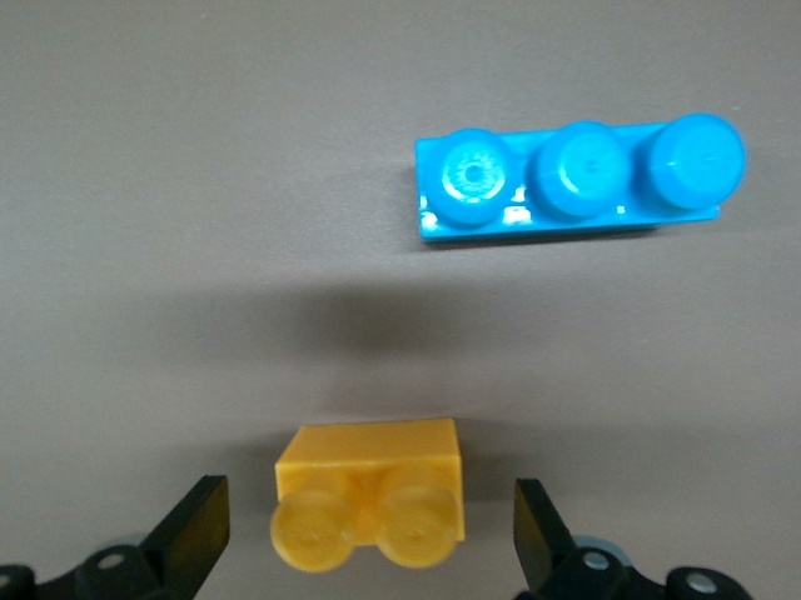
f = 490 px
Should the jaws be shifted right to match up with the blue three-stud brick? Yes.
Give me the range from the camera to the blue three-stud brick. 5.3 in.
Find the left/right offset of the yellow block relative to the tips of the gripper. Left by 0.2 in.
Q: Based on the wrist camera image, which vertical direction must the end effector shift to point directly at the blue three-stud brick? Up.
